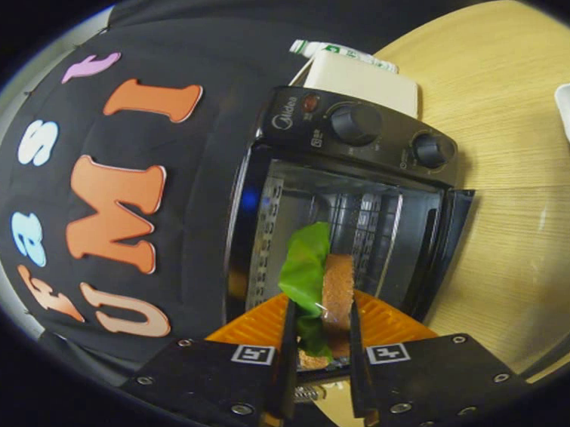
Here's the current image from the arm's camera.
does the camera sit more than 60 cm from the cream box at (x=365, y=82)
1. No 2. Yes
1.
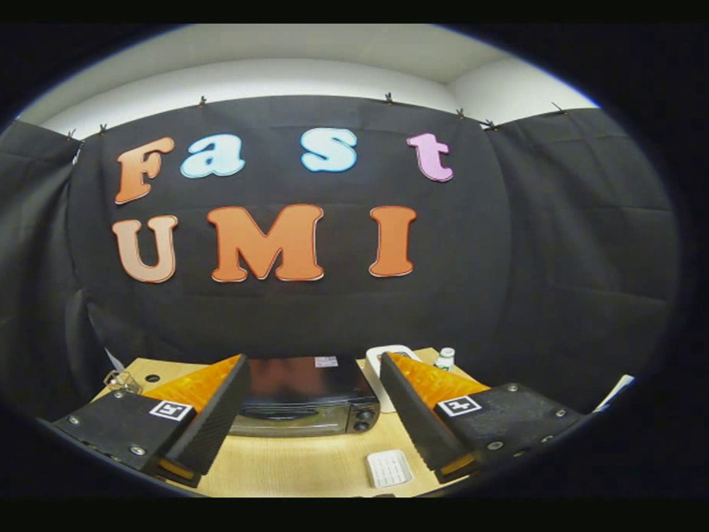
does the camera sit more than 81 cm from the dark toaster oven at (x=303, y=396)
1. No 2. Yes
1.
